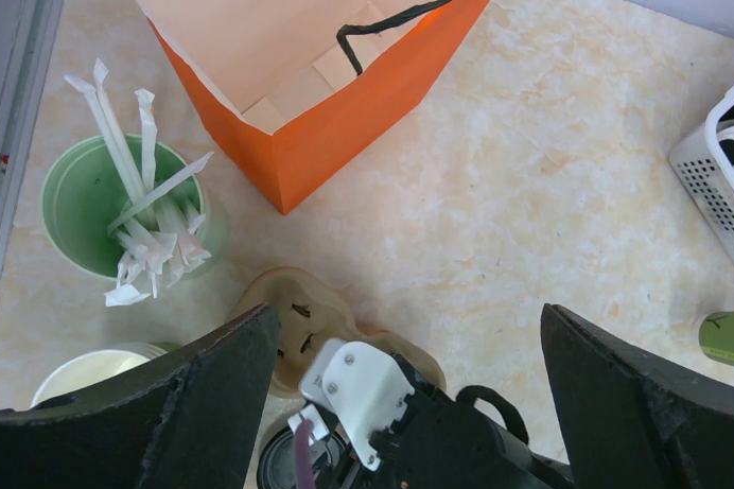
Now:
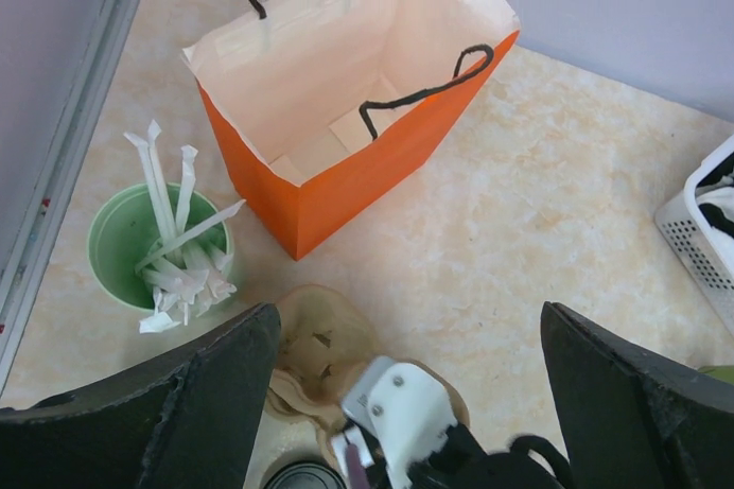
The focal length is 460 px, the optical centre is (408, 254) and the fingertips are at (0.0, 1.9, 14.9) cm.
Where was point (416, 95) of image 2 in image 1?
[405, 14]
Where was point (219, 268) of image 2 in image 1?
[190, 231]
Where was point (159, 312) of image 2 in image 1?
[122, 285]
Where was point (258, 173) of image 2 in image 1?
[227, 120]
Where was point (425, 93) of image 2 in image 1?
[417, 10]
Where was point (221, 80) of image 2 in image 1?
[172, 10]
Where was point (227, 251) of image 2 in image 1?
[201, 211]
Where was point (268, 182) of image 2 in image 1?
[239, 130]
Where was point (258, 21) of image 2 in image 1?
out of view
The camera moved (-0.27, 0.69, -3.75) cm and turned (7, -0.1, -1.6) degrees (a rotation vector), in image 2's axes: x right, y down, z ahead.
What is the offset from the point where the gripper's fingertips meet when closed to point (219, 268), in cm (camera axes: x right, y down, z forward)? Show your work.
Same point in image 1: (190, 231)
Lens distortion: small
Corrected for the turn = (190, 231) rotated by (-7, 0.1, 1.6) degrees = (191, 281)
Shift in x = 191 − 219 = -28 px
Pixels from centre = 191 − 408 = -217 px
Depth = (focal length × move right − pixels from centre × move ahead) / shift = (460 × (-0.27) − (-217) × (-3.75)) / (-28) = (-124.2 − 813.75) / (-28) = -937.95 / (-28) = 33.5 cm
Right of the camera = (x − centre x) × depth / focal length = (219 − 408) × 33.5 / 460 = -13.8 cm
Down from the camera = (y − centre y) × depth / focal length = (268 − 254) × 33.5 / 460 = 1.0 cm
Offset = (right, down, depth) − fingertips = (-13.8, 1.0, 33.5) − (0.0, 1.9, 14.9) = (-13.8, -0.9, 18.6) cm
Between the fingers? no
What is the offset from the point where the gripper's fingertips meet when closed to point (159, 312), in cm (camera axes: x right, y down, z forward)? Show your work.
Same point in image 1: (122, 285)
Lens distortion: small
Corrected for the turn = (122, 285) rotated by (-7, 0.1, 1.6) degrees = (117, 334)
Shift in x = 117 − 159 = -42 px
Pixels from centre = 117 − 408 = -291 px
Depth = (focal length × move right − pixels from centre × move ahead) / shift = (460 × (-0.27) − (-291) × (-3.75)) / (-42) = (-124.2 − 1091.25) / (-42) = -1215.45 / (-42) = 28.9 cm
Right of the camera = (x − centre x) × depth / focal length = (159 − 408) × 28.9 / 460 = -15.6 cm
Down from the camera = (y − centre y) × depth / focal length = (312 − 254) × 28.9 / 460 = 3.6 cm
Offset = (right, down, depth) − fingertips = (-15.6, 3.6, 28.9) − (0.0, 1.9, 14.9) = (-15.6, 1.7, 14.0) cm
Between the fingers? no
